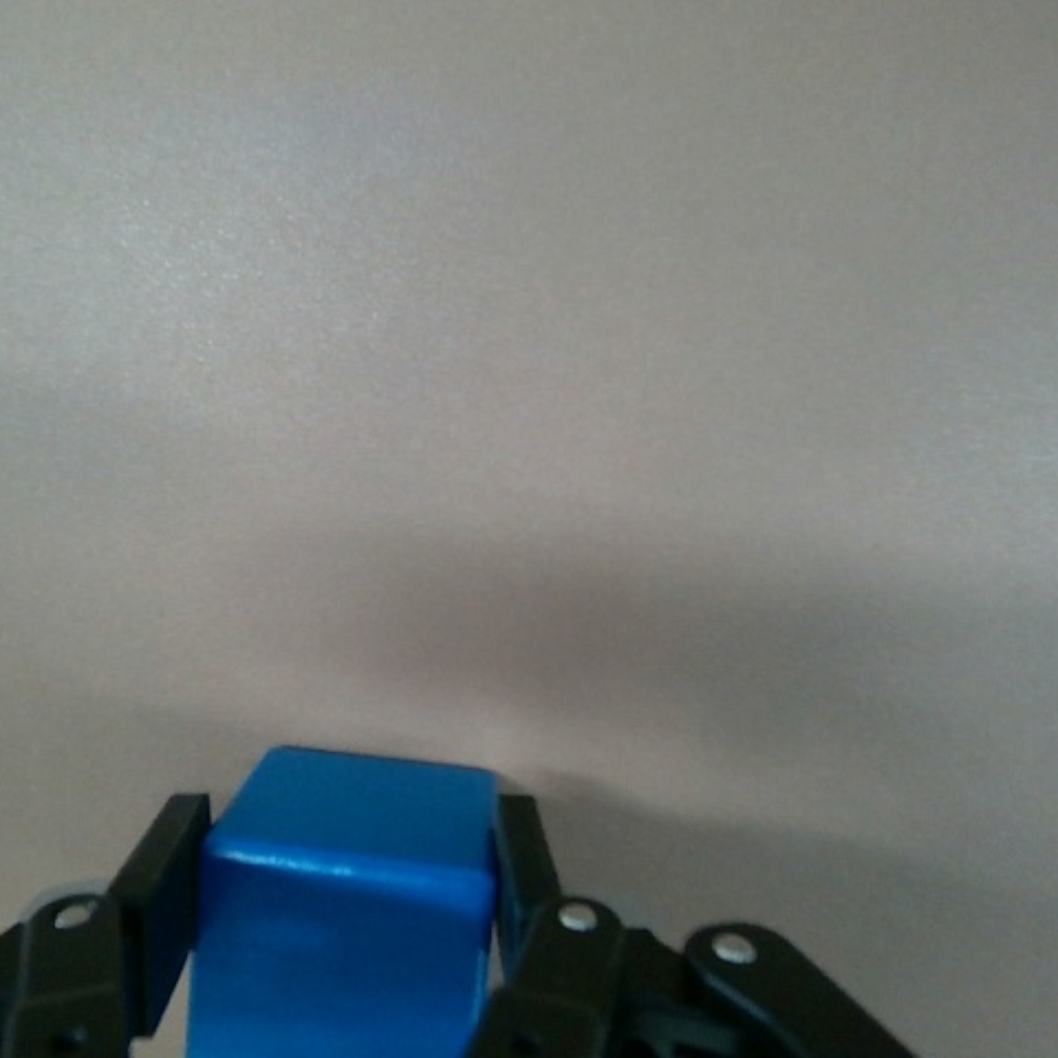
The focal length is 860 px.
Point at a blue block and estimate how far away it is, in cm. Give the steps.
Pixel: (347, 898)
Edges: (200, 899), (490, 922)
Size in pixels = sqrt((490 - 200)^2 + (922 - 899)^2) = 291 px
Physical size: about 4.6 cm
Distance from the camera = focal length * physical size / size in pixels = 860 * 4.6 / 291 = 13.6 cm
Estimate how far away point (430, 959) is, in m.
0.132
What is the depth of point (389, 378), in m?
0.178
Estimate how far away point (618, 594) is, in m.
0.176
